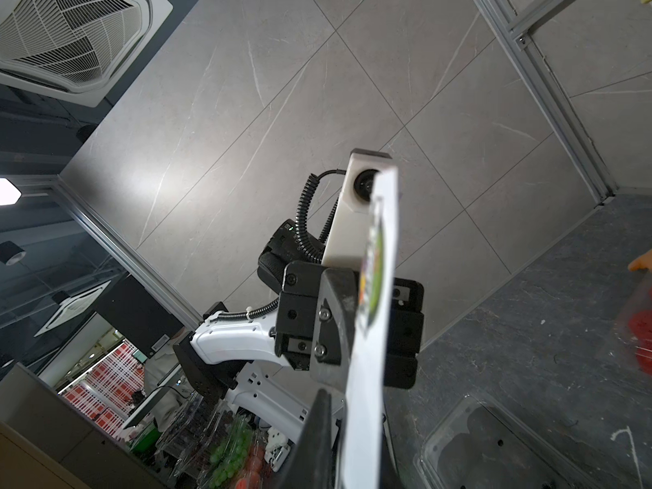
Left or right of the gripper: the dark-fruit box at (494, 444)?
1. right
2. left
1
